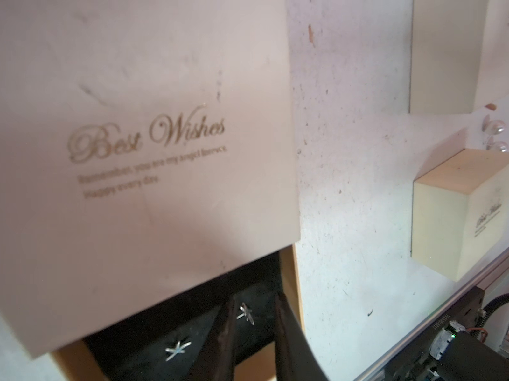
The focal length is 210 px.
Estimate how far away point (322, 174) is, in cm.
13.3
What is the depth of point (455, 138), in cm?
19.0
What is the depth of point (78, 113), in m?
0.05
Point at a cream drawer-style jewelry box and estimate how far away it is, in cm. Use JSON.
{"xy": [463, 193], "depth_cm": 15.3}
